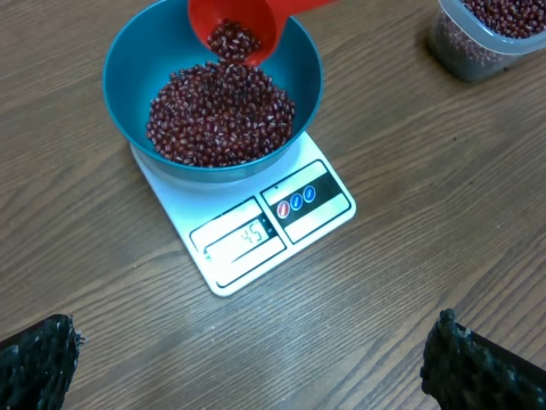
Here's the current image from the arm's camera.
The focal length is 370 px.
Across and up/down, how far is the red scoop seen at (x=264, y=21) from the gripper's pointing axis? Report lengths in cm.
Right by 0.5 cm; up by 7.5 cm

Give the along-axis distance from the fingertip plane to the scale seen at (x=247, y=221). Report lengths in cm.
21.7 cm

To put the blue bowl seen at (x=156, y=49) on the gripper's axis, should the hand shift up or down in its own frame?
Up

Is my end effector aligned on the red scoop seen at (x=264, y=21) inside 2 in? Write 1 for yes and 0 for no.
0

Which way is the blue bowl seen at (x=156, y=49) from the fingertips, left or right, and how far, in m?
Left by 0.089 m

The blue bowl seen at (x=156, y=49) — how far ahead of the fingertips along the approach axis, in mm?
280 mm

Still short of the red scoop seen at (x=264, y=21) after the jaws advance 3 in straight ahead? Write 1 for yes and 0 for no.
1

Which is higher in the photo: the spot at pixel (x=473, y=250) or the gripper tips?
The spot at pixel (x=473, y=250)

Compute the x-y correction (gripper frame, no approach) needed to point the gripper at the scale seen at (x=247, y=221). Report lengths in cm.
Left by 0.9 cm; down by 8.4 cm

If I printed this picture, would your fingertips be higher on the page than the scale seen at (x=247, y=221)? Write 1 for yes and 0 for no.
0

